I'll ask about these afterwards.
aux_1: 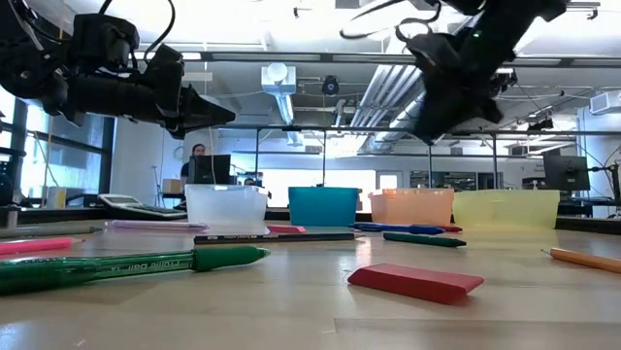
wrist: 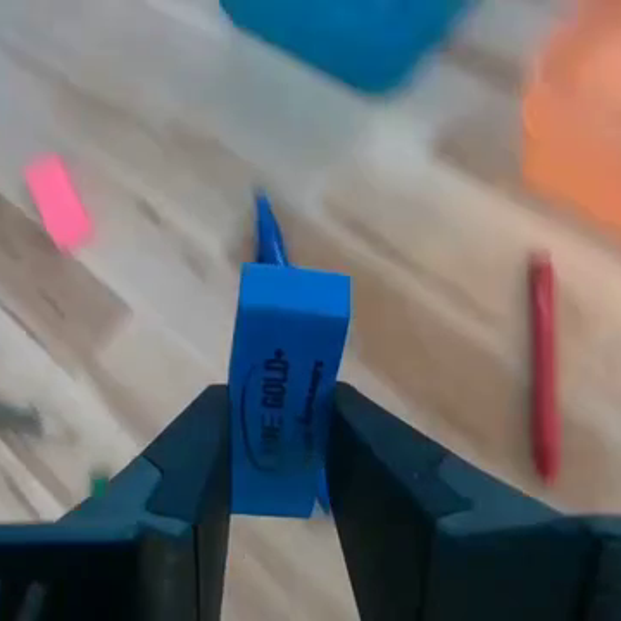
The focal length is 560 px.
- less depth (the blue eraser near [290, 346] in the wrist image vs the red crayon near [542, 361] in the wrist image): the blue eraser
